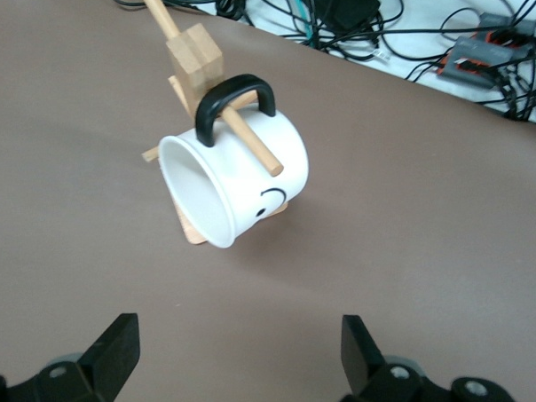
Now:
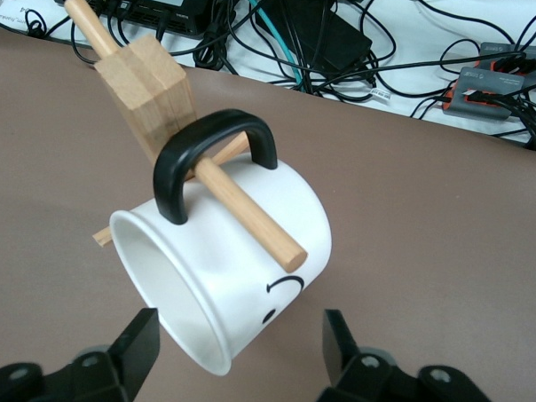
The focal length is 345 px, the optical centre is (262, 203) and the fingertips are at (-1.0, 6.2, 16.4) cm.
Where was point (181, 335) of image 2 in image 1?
[200, 226]
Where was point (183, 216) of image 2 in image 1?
[211, 142]
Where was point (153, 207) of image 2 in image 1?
[192, 135]
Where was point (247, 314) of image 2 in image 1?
[247, 206]
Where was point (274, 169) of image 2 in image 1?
[273, 116]
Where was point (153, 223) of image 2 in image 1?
[193, 144]
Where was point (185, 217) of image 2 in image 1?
[212, 143]
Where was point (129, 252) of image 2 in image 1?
[169, 165]
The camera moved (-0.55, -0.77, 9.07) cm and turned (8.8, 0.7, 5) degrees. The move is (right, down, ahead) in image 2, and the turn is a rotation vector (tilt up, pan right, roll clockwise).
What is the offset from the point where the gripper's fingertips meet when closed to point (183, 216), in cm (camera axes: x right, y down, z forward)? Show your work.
Same point in image 1: (211, 142)
Lens distortion: small
Without the rotation = (211, 142) rotated by (-8.8, -0.7, -5) degrees = (205, 200)
Shift in x = 205 - 183 = 22 px
Pixels from centre = 205 - 262 = -57 px
Depth = (focal length * move right - pixels from centre * move ahead) / shift = (345 * (-0.55) - (-57) * 9.07) / 22 = (-189.75 - (-516.99)) / 22 = 327.24 / 22 = 14.9 cm
Right of the camera = (x - centre x) * depth / focal length = (183 - 262) * 14.9 / 345 = -3.4 cm
Down from the camera = (y - centre y) * depth / focal length = (216 - 203) * 14.9 / 345 = 0.6 cm
Offset = (right, down, depth) - fingertips = (-3.4, 0.6, 14.9) - (-1.0, 6.2, 16.4) = (-2.4, -5.6, -1.5) cm
If I closed now, would that point be between the fingertips? no
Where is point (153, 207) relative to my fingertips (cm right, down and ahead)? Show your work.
Same point in image 1: (192, 135)
Lens distortion: small
Without the rotation = (192, 135) rotated by (-8.8, -0.7, -5) degrees = (186, 195)
Shift in x = 186 - 153 = 33 px
Pixels from centre = 186 - 262 = -76 px
Depth = (focal length * move right - pixels from centre * move ahead) / shift = (345 * (-0.55) - (-76) * 9.07) / 33 = (-189.75 - (-689.32)) / 33 = 499.57 / 33 = 15.1 cm
Right of the camera = (x - centre x) * depth / focal length = (153 - 262) * 15.1 / 345 = -4.8 cm
Down from the camera = (y - centre y) * depth / focal length = (207 - 203) * 15.1 / 345 = 0.2 cm
Offset = (right, down, depth) - fingertips = (-4.8, 0.2, 15.1) - (-1.0, 6.2, 16.4) = (-3.8, -6.0, -1.3) cm
If I closed now, would that point be between the fingertips? no
